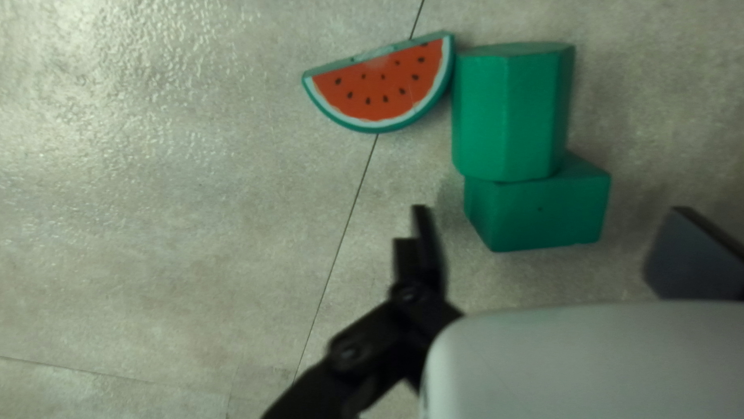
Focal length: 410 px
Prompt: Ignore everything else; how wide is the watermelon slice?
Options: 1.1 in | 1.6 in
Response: 1.1 in

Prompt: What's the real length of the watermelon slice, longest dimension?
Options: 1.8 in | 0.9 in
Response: 1.8 in

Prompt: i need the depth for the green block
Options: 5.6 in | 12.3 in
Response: 5.6 in

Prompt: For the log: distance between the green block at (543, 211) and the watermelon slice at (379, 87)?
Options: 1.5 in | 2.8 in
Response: 2.8 in

